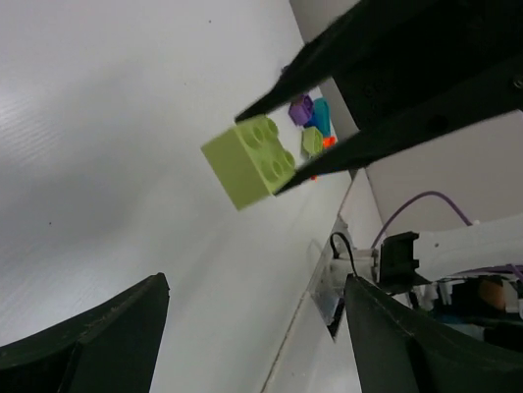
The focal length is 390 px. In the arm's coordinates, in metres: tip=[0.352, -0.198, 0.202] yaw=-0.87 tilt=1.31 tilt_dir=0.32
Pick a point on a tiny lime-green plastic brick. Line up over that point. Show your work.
Tiny lime-green plastic brick: pixel (251, 164)
Spot straight below the gripper: (22, 305)
Error right in the picture: about -0.004 m
Error up in the picture: about 0.048 m
Picture right, in the arm's axes = (cos(yaw), sin(yaw)) = (cos(-0.87), sin(-0.87)) = (0.645, -0.764)
Picture up, in the arm's axes = (-sin(yaw), cos(yaw)) = (0.764, 0.645)
Move = error right * picture right + error up * picture up = -0.004 * (0.645, -0.764) + 0.048 * (0.764, 0.645) = (0.034, 0.034) m
Goal = tip + move = (0.352, -0.198) + (0.034, 0.034) = (0.386, -0.164) m
Length of the move = sqrt(0.034^2 + 0.034^2) = 0.048 m
Already lined up (within 0.02 m)? 0.048 >= 0.02, so no
